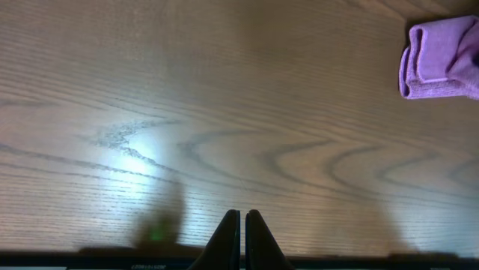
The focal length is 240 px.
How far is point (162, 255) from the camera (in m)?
0.356
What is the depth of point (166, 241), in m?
0.351
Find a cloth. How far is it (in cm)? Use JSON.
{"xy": [439, 61], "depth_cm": 33.5}
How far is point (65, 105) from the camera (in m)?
0.283
